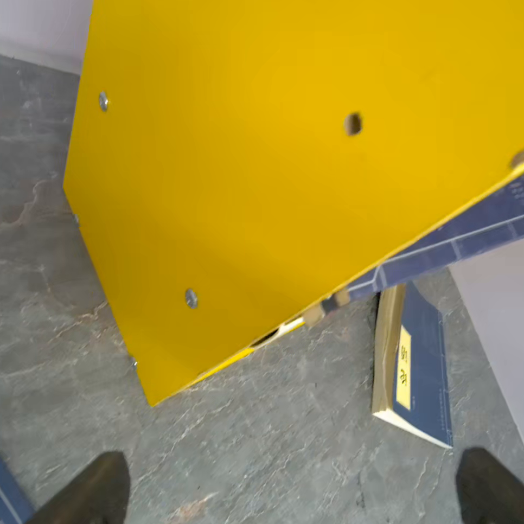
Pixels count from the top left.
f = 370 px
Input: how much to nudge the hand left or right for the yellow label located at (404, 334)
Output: 16.0 centimetres to the right
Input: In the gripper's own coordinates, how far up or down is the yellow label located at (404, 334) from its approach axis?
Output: 20.3 centimetres down
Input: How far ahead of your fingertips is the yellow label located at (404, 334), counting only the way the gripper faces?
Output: 32.6 centimetres
